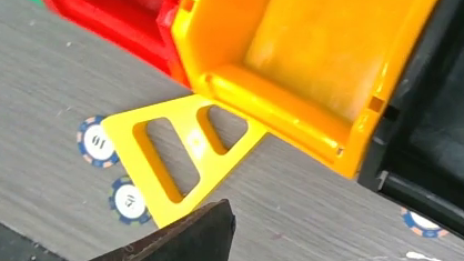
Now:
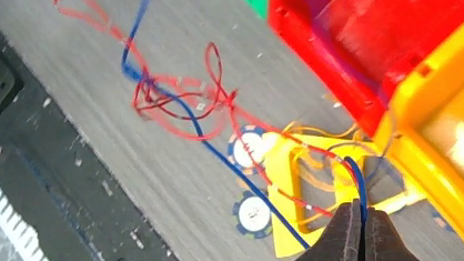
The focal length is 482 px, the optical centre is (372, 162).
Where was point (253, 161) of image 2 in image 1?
[108, 151]
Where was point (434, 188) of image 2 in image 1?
[263, 115]
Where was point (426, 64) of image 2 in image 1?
out of view
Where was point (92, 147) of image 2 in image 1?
out of view
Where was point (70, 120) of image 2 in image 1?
out of view
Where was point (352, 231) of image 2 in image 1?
on the gripper
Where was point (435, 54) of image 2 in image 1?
out of view
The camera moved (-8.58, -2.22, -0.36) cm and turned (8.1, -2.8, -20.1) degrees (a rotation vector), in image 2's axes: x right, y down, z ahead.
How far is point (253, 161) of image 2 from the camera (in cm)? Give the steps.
Match in image 1: (108, 151)
Lens distortion: small
Without the rotation = (108, 151) rotated by (-8.1, 2.8, 20.1) degrees = (146, 134)
Shift in x = 146 - 253 = -107 px
Pixels from centre = 146 - 372 = -226 px
Depth = (focal length * move right - pixels from centre * move ahead) / shift = (482 * (-8.58) - (-226) * (-0.36)) / (-107) = (-4135.56 - 81.36) / (-107) = -4216.92 / (-107) = 39.4 cm
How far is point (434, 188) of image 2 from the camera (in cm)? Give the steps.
Match in image 1: (263, 115)
Lens distortion: small
Without the rotation = (263, 115) rotated by (-8.1, 2.8, 20.1) degrees = (299, 152)
Shift in x = 299 - 434 = -135 px
Pixels from centre = 299 - 372 = -73 px
Depth = (focal length * move right - pixels from centre * move ahead) / shift = (482 * (-8.58) - (-73) * (-0.36)) / (-135) = (-4135.56 - 26.28) / (-135) = -4161.84 / (-135) = 30.8 cm
